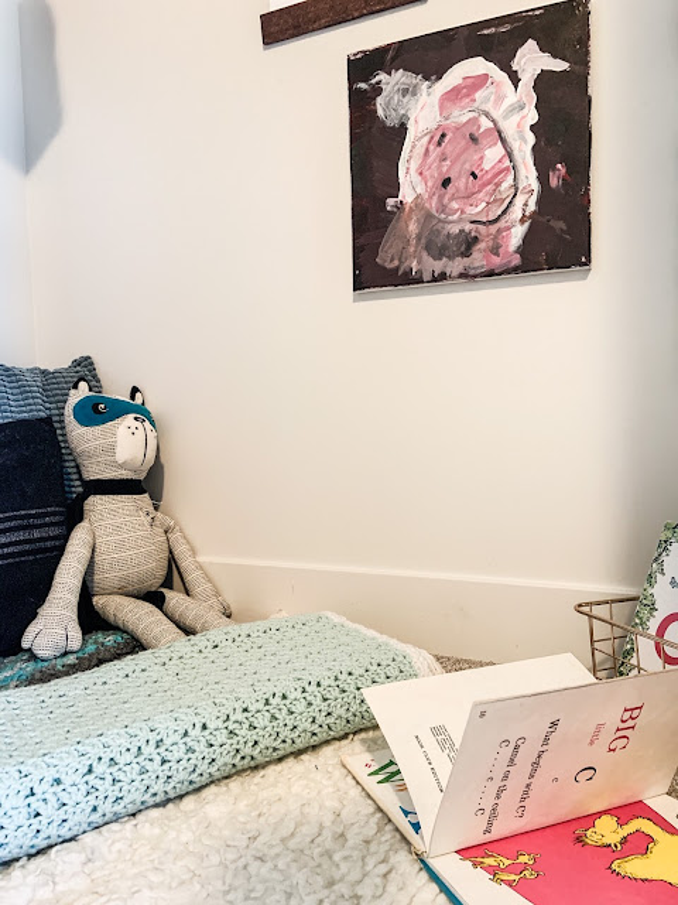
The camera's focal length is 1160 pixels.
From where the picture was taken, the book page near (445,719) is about 1.00 m away.
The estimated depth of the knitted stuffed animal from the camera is 1.38 m.
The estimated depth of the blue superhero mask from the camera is 1.40 m.
